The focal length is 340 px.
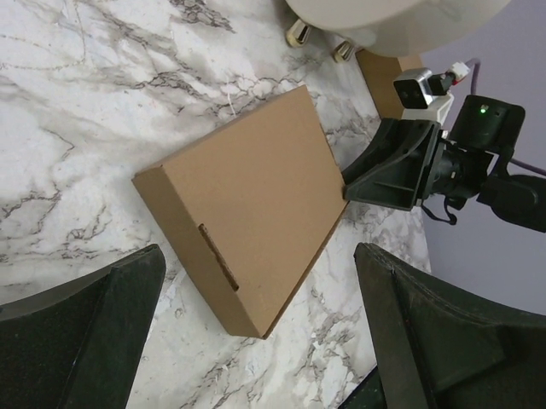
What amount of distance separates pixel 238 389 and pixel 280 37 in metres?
0.345

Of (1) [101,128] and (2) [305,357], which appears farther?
(2) [305,357]

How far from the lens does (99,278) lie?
0.099 metres

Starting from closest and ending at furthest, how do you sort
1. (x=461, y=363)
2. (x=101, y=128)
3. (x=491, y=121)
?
(x=461, y=363) < (x=101, y=128) < (x=491, y=121)

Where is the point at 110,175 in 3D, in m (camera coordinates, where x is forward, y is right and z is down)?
(0.192, -0.096, -0.019)

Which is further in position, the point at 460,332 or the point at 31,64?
the point at 31,64

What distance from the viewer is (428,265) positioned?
71.3 cm

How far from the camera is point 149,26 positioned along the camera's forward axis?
229mm

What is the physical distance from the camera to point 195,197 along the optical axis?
19.9 centimetres

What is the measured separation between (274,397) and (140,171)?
20.8 cm

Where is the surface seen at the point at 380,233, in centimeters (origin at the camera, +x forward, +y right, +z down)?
(51.8, 16.2, 3.9)

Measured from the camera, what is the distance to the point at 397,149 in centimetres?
39.4

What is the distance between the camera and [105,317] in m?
0.096

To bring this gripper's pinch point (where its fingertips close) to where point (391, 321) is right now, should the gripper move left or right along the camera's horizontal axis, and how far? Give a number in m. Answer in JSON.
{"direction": "right", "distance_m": 0.045}

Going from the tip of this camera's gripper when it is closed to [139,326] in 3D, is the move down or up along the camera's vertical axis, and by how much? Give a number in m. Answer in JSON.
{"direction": "down", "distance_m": 0.024}

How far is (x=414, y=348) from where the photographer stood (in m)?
0.090

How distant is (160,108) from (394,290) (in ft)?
0.631

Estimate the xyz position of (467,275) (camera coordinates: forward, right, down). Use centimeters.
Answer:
(72.2, 41.6, 14.5)

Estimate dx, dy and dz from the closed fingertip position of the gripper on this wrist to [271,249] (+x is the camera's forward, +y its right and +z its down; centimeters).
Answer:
(9.8, 0.4, 1.1)

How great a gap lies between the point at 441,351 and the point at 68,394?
0.291 ft

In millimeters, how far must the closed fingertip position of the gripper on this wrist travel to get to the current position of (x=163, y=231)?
91

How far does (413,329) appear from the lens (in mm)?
91

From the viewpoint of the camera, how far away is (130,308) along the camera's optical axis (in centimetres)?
11.3

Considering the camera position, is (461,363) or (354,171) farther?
(354,171)

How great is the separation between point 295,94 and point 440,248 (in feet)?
1.966

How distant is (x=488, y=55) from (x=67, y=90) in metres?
0.795

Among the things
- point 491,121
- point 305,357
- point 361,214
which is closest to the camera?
point 305,357
